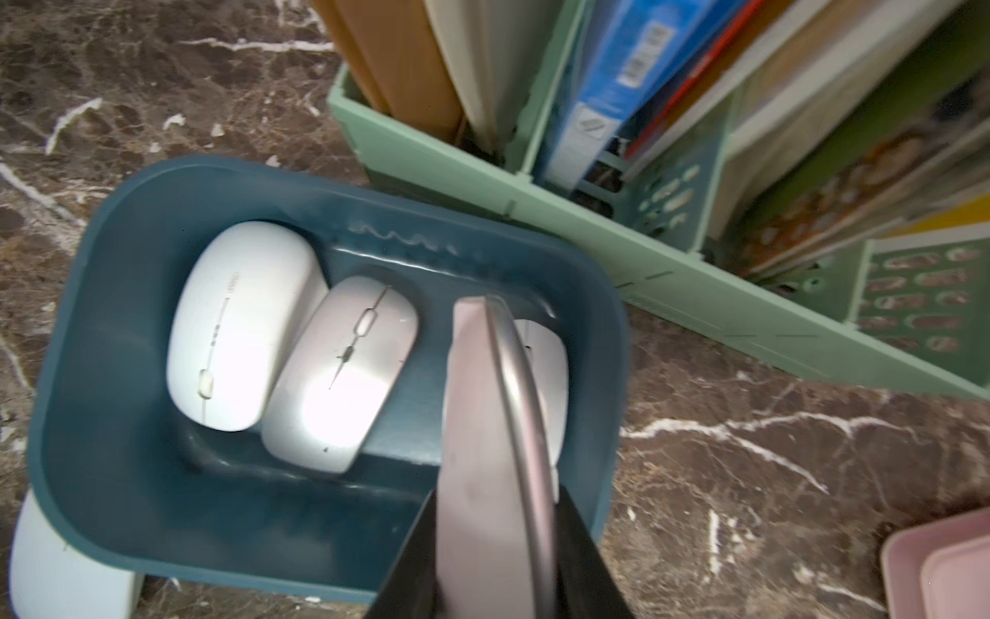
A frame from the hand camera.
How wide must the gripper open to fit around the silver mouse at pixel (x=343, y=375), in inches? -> Approx. 2.3 in
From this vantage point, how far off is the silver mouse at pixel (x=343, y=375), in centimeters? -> Approx. 19.1 cm
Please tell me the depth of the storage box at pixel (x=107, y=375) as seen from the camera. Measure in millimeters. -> Approx. 153 mm
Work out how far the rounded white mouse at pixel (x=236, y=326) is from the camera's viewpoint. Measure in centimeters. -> Approx. 18.1 cm
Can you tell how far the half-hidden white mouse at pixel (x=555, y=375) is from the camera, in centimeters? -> Approx. 20.2 cm
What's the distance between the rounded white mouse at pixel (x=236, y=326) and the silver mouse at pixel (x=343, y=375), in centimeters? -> Approx. 5.9 cm
